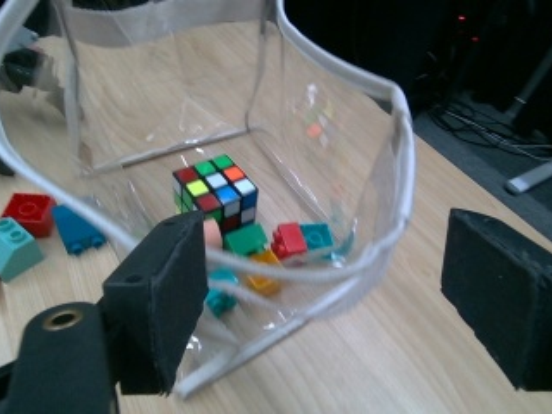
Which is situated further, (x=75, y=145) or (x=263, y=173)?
(x=263, y=173)

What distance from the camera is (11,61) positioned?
0.382 meters

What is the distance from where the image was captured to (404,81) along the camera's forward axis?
5.462 ft

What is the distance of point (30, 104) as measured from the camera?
447mm

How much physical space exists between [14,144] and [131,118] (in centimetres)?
12.2

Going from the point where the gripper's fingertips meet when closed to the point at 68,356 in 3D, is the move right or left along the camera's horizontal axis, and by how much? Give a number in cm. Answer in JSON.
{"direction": "left", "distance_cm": 4.4}

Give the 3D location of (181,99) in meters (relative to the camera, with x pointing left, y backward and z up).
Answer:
(0.124, -0.502, 0.143)

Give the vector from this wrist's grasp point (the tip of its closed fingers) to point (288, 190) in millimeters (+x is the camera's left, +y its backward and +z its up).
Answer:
(-1, -308, 25)

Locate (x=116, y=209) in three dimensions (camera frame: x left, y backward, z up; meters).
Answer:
(0.151, -0.363, -0.002)

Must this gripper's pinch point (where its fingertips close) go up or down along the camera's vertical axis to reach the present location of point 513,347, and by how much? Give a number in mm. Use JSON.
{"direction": "down", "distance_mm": 21}

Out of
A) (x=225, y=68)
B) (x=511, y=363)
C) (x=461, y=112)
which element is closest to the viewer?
(x=511, y=363)

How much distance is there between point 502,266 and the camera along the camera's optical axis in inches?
2.88

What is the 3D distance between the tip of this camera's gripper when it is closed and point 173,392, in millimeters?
215

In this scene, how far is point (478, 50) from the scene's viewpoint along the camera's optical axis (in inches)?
55.82

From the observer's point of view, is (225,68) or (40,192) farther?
(225,68)

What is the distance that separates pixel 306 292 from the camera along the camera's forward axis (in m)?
0.335

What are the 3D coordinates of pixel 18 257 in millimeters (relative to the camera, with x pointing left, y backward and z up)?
(198, -296, -39)

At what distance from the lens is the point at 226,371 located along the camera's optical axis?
0.280 meters

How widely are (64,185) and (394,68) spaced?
1.587 metres

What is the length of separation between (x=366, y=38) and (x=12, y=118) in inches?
59.75

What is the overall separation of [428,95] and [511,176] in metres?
0.535

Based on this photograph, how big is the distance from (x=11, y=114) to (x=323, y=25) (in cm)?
151.8

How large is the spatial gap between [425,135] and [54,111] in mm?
1628

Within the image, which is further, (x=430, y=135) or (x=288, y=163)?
(x=430, y=135)

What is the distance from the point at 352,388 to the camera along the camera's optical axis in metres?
0.285

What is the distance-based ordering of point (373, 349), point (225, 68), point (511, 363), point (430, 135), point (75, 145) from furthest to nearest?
point (430, 135) → point (225, 68) → point (75, 145) → point (373, 349) → point (511, 363)

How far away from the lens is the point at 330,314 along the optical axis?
31.8cm
